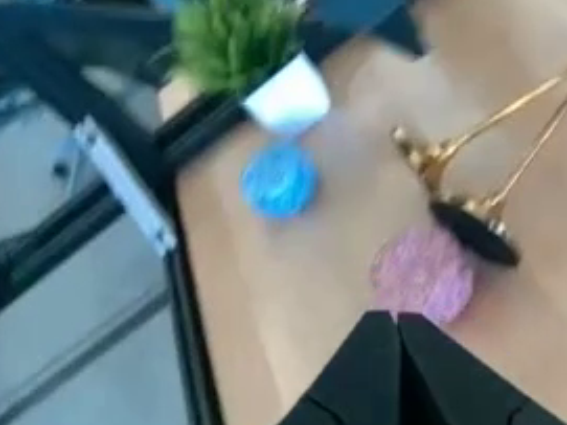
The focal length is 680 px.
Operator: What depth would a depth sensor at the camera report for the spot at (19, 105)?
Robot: Approx. 2599 mm
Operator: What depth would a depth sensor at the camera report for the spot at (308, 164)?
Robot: Approx. 568 mm
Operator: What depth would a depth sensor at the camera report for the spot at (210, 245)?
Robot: Approx. 631 mm
